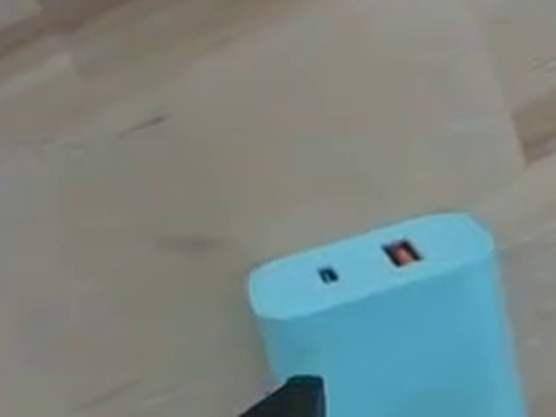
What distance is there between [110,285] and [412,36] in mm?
71

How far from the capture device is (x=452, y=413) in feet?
0.463

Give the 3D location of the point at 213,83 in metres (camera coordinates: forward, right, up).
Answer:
(0.146, -0.011, 0.021)

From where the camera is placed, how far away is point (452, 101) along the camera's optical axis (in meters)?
0.153

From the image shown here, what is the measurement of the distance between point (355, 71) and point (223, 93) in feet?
0.079

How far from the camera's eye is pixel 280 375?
141 mm

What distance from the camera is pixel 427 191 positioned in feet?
0.516

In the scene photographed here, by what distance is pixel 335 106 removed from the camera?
15.0cm

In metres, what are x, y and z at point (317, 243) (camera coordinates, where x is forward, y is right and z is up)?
(0.157, 0.008, -0.007)

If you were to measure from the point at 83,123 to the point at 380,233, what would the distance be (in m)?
0.055

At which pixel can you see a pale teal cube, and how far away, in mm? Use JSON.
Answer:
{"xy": [387, 378], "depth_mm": 139}

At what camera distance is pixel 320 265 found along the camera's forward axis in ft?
0.484

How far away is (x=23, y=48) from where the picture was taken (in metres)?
0.141

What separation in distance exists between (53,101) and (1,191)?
18 mm

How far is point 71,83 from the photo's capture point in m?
0.143
